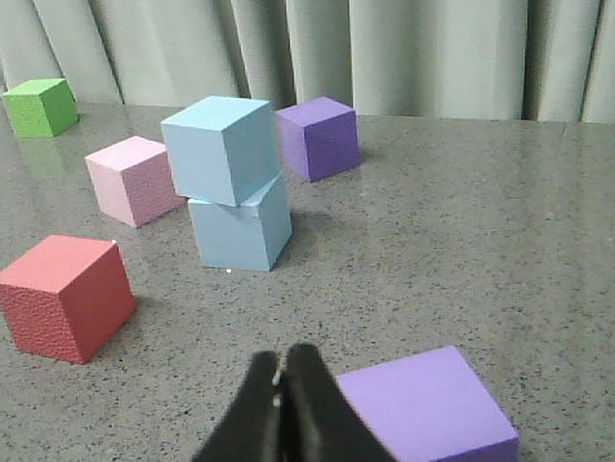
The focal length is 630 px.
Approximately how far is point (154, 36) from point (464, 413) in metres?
0.721

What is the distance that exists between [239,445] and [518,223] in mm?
478

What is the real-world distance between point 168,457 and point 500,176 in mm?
395

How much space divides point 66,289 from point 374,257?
0.231m

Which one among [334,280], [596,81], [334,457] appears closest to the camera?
[334,457]

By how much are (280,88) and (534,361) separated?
55.2 centimetres

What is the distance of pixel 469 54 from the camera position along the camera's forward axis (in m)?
0.701

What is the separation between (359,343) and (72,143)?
532 millimetres

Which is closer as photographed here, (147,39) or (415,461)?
(415,461)

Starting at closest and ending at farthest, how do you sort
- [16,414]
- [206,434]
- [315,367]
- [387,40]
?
[315,367] → [206,434] → [16,414] → [387,40]

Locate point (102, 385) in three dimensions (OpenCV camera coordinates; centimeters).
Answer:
(-13.2, 9.9, 40.7)

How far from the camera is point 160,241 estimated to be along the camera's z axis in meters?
0.557

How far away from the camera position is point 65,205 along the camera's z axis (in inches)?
25.24

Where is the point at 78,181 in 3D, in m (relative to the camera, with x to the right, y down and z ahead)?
(-0.252, -0.055, 0.688)

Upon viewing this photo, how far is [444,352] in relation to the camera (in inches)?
12.33

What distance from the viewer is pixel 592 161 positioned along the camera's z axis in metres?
0.600

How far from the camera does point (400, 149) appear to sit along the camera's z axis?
0.671 metres

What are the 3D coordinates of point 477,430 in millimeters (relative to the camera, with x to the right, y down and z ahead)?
(71, 83, 272)

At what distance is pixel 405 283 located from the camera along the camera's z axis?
46.8cm

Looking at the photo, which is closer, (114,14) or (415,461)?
(415,461)

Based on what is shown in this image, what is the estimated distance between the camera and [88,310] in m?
0.423

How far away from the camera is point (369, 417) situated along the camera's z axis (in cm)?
28.4

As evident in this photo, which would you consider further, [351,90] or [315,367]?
[351,90]
